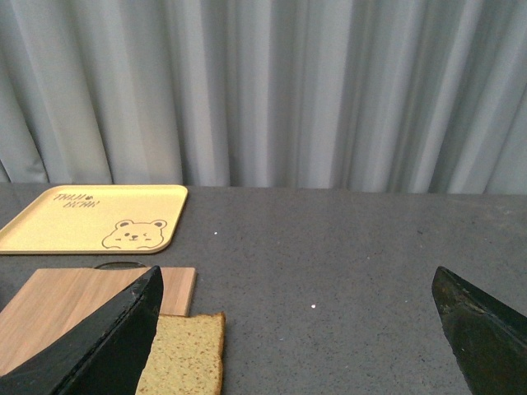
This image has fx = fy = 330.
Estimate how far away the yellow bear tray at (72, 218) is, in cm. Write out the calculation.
Real span ≈ 30.9 cm
Opposite edges: (13, 219), (178, 219)
Span in the image = 178 − 13 = 165 px
Distance from the camera = focal length × real span / span in the image = 330 × 30.9 / 165 = 61.8 cm
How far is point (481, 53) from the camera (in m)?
0.61
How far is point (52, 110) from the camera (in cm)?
63.3
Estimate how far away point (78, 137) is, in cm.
67.4
